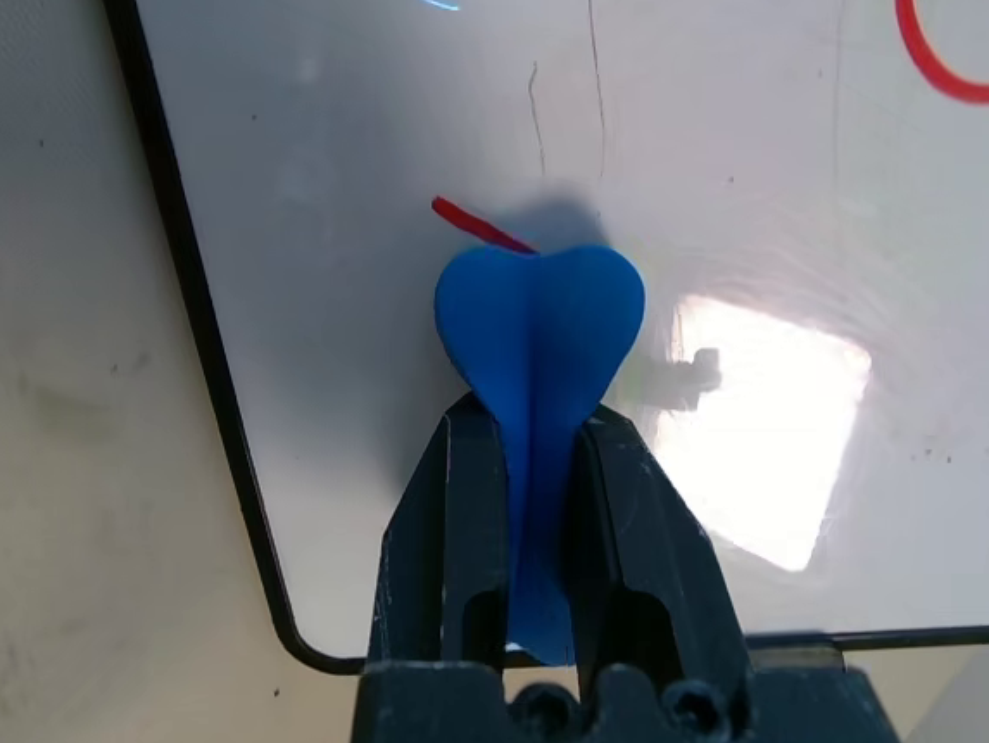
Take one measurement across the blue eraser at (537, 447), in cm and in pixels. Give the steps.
Physical size ≈ 6.6 cm
Edges: (535, 653), (540, 254)
Apparent size = √((540 - 535)² + (653 - 254)²) = 399 px
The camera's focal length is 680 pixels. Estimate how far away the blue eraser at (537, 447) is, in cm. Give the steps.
Distance from the camera = focal length × physical size / apparent size = 680 × 6.6 / 399 = 11.2 cm
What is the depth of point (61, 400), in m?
0.118
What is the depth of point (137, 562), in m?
0.132
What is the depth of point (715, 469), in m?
0.142
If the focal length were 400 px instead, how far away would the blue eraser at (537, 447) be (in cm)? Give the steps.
Distance from the camera = focal length × physical size / apparent size = 400 × 6.6 / 399 = 6.6 cm
